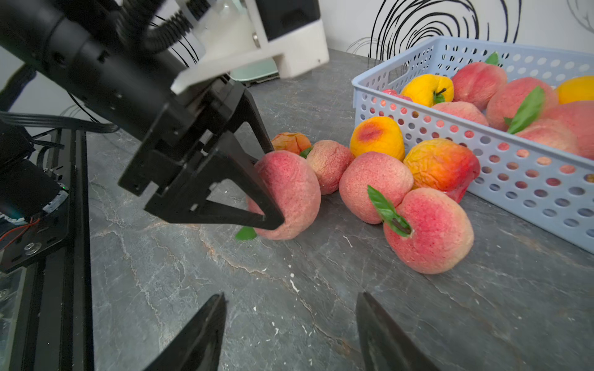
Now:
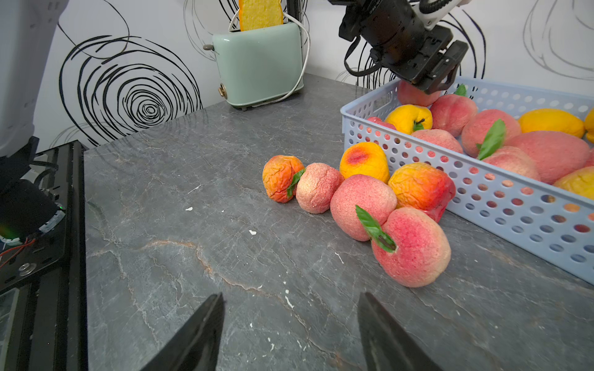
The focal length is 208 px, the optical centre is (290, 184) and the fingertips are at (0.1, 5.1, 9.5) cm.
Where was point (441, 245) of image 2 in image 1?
[464, 229]
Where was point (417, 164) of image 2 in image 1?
[437, 141]
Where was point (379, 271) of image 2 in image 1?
[390, 256]
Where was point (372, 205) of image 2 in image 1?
[386, 185]
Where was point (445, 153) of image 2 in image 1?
[470, 127]
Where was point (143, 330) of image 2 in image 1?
[146, 311]
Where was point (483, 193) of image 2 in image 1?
[512, 172]
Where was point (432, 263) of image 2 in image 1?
[452, 249]
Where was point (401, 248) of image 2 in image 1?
[417, 232]
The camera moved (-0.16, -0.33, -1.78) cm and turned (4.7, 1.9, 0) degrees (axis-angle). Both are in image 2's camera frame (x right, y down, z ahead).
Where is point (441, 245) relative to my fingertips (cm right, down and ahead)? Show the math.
Same point in image 1: (464, 229)
Lens distortion: small
Without the rotation = (464, 229) rotated by (-4.7, -1.9, 0) degrees = (456, 246)
Shift in x = 456 - 441 = 15 px
Pixels from centre = 456 - 290 = 166 px
Depth = (focal length * move right - pixels from centre * move ahead) / shift = (208 * (-0.16) - 166 * (-1.78)) / 15 = (-33.28 - (-295.48)) / 15 = 262.2 / 15 = 17.5 cm
Right of the camera ≈ 12.7 cm
Down from the camera ≈ 4.8 cm
From the fingertips = (right, down, depth) - fingertips = (12.7, 4.8, 17.5) - (0.1, 5.1, 9.5) = (12.6, -0.3, 8.0) cm
If I closed now, would that point be between the fingertips? no
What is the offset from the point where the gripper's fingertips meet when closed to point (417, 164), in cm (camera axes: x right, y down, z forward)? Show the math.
Same point in image 1: (437, 141)
Lens distortion: small
Without the rotation = (437, 141) rotated by (-4.7, -1.9, 0) degrees = (425, 159)
Shift in x = 425 - 417 = 8 px, too small to triangulate
Estimated depth ≈ 24.6 cm
Right of the camera ≈ 15.0 cm
Down from the camera ≈ -2.2 cm
From the fingertips = (right, down, depth) - fingertips = (15.0, -2.2, 24.6) - (0.1, 5.1, 9.5) = (14.9, -7.3, 15.1) cm
If I closed now, would that point be between the fingertips? no
